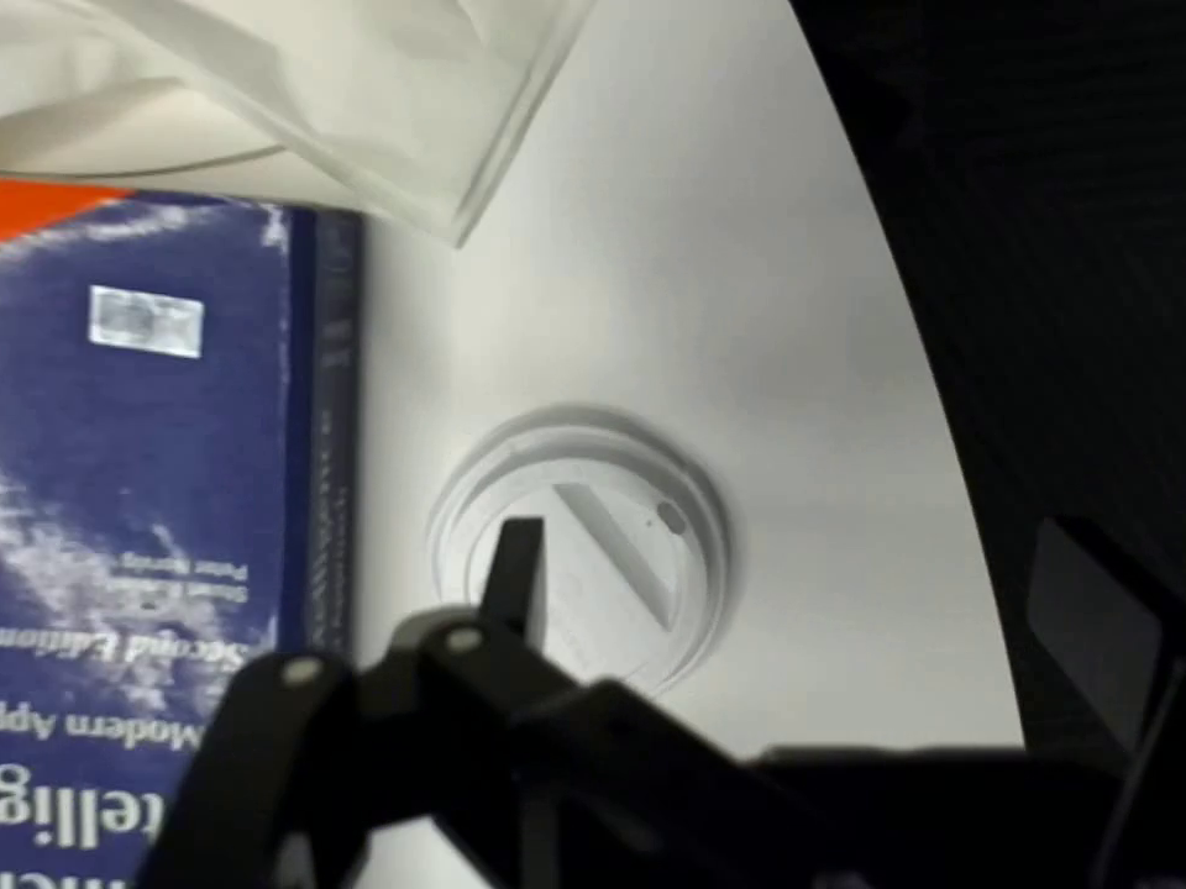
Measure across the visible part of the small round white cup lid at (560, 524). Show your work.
True size ≈ 8.9 cm
Opposite edges: (462, 466), (720, 618)
Size in pixels = √((720 - 462)² + (618 - 466)²) = 299 px
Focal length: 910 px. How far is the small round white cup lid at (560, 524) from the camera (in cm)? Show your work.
Distance = focal length · true size / size in pixels = 910 · 8.9 / 299 = 27.1 cm
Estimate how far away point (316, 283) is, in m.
0.220
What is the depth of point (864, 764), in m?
0.095
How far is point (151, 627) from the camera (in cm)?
22.8
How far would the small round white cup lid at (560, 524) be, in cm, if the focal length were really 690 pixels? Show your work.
Distance = focal length · true size / size in pixels = 690 · 8.9 / 299 = 20.5 cm
